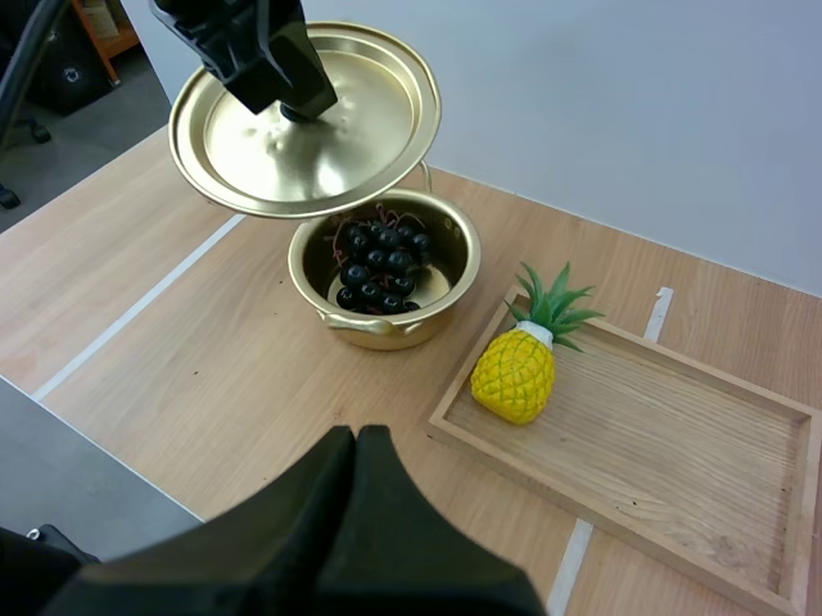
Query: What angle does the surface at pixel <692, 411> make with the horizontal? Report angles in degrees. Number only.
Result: 1
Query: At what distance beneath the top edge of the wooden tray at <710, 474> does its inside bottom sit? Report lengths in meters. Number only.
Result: 0.015
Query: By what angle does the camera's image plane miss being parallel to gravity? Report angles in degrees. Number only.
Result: 52
